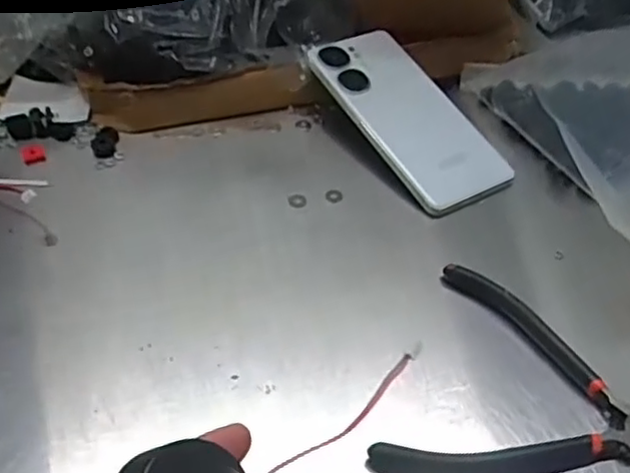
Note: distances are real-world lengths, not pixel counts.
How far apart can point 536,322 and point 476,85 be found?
23.9 centimetres

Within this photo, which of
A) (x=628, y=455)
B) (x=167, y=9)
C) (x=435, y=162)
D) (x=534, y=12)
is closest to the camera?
(x=628, y=455)

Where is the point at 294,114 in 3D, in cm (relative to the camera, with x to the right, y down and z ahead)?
(-1.5, -9.1, 48.3)

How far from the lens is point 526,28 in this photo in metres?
0.551

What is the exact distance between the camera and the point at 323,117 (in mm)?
480

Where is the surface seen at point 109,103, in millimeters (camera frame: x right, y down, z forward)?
(-143, -92, 452)

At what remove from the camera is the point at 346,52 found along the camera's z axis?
480 mm

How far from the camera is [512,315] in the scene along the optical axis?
1.142ft

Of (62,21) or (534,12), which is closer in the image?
(62,21)

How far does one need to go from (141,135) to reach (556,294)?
1.021 ft

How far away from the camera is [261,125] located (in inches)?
18.66

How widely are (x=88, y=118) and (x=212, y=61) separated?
0.102m

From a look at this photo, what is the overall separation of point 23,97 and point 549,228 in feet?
1.267

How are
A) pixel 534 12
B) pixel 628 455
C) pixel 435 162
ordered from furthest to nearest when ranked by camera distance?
1. pixel 534 12
2. pixel 435 162
3. pixel 628 455

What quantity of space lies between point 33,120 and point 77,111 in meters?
0.031

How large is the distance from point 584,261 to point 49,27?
0.409 m

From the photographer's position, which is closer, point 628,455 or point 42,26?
point 628,455

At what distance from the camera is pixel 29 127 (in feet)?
1.462

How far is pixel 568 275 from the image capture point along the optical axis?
1.439 ft

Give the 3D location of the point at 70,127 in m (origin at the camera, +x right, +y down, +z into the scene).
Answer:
(-0.171, -0.076, 0.456)

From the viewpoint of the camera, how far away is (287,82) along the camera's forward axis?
46.3 cm

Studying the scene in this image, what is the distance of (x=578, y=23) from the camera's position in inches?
23.09
